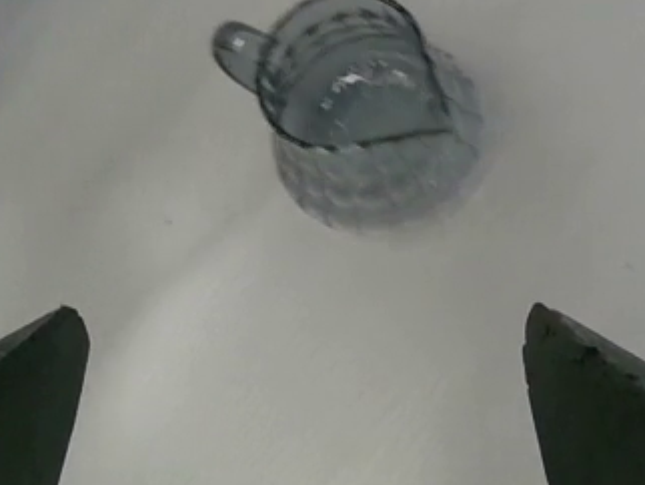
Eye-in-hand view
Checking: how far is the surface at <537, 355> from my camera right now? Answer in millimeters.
142 mm
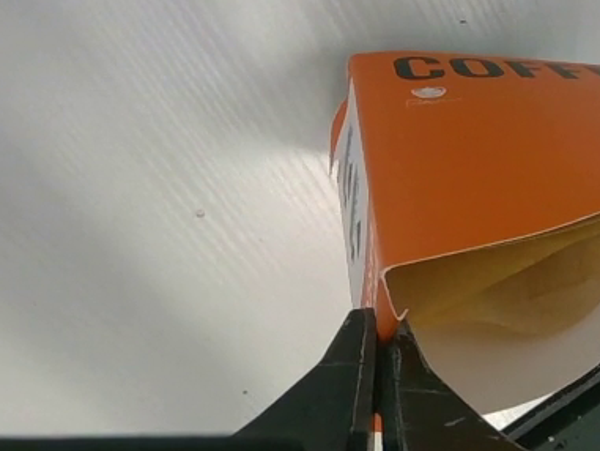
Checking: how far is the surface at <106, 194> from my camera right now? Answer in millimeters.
260 mm
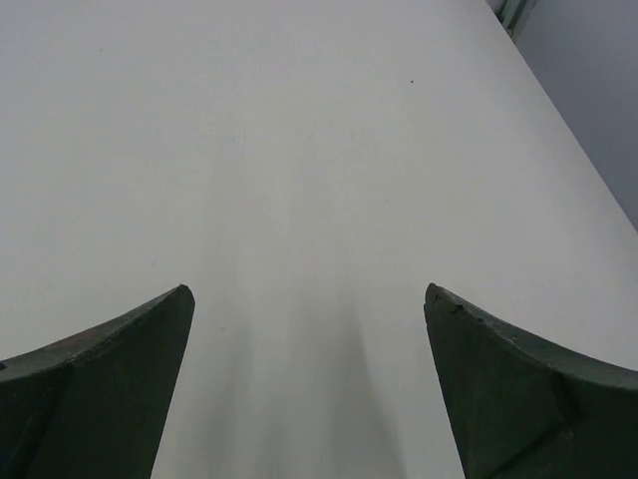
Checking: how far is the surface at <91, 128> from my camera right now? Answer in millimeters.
291 mm
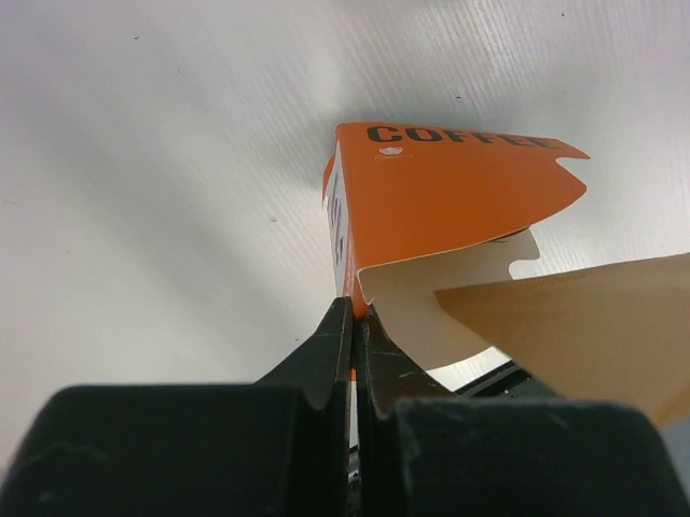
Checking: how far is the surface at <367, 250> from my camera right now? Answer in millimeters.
128 mm
